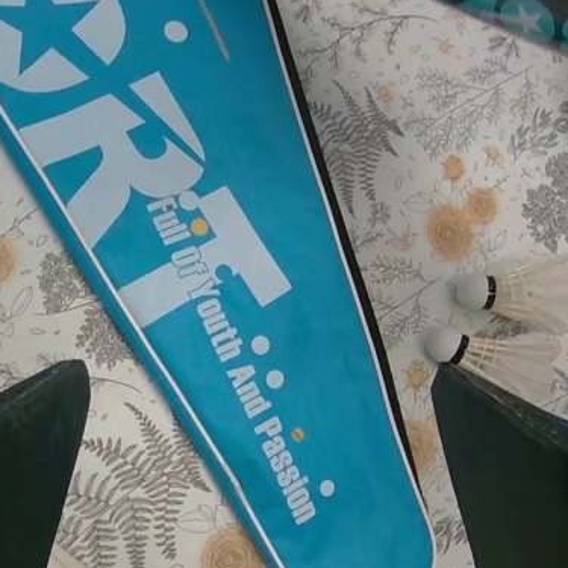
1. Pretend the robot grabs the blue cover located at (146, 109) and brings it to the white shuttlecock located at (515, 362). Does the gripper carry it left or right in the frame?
right
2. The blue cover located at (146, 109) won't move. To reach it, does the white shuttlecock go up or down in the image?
up
